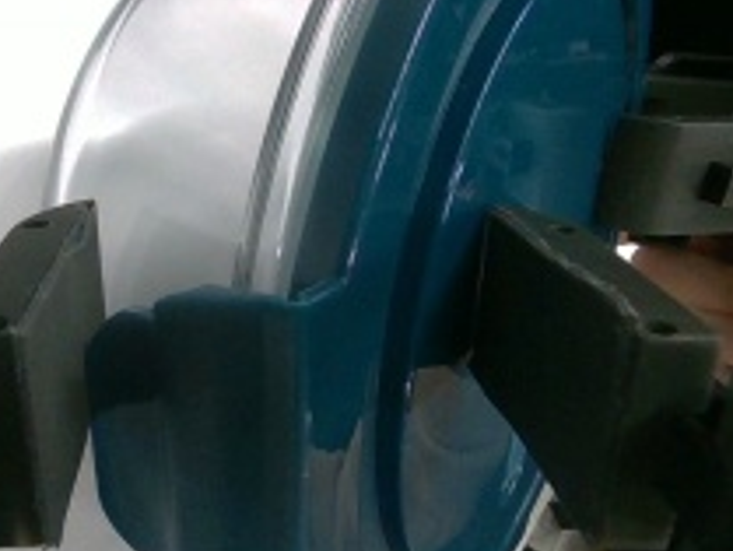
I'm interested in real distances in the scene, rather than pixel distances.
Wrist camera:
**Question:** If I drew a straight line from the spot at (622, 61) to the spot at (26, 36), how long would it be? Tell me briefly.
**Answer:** About 13.0 cm, straight-line.

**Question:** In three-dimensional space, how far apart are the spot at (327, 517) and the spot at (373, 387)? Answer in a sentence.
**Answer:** I'd say 1.7 cm.

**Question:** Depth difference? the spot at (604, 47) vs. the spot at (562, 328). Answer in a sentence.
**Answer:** The gap is 5.9 cm.

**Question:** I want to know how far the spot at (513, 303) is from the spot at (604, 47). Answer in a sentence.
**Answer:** I get 7.2 cm.

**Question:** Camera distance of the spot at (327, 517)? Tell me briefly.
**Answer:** Looks like 9.1 cm.

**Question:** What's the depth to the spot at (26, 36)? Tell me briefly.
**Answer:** Looks like 16.5 cm.

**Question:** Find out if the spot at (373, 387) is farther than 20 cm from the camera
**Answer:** nope

